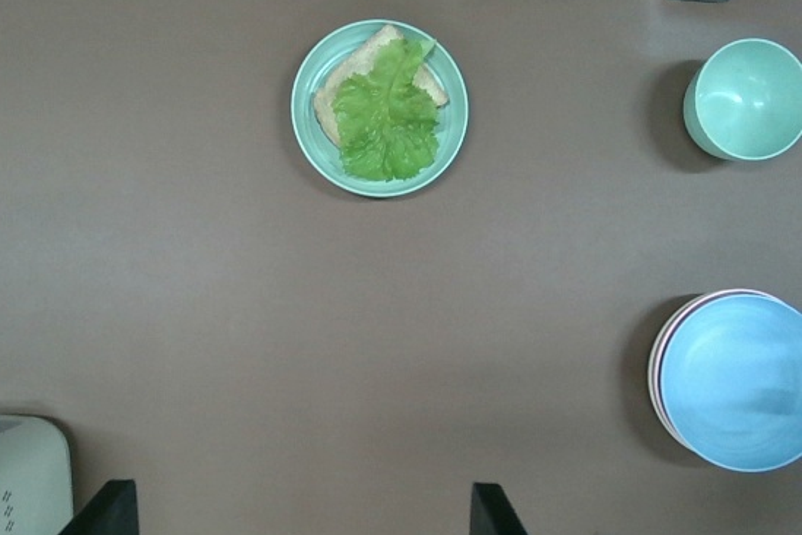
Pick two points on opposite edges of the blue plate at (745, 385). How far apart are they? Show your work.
True size ≈ 19.9 cm
Opposite edges: (724, 291), (724, 468)
Size in the image = 468 − 291 = 177 px
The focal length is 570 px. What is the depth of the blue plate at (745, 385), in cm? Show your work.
Depth = focal length × true size ÷ size in the image = 570 × 19.9 ÷ 177 = 64.1 cm
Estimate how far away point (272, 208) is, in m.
0.640
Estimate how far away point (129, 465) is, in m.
0.635
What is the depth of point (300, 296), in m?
0.642
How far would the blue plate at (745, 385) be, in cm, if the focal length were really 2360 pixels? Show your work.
Depth = focal length × true size ÷ size in the image = 2360 × 19.9 ÷ 177 = 265.3 cm
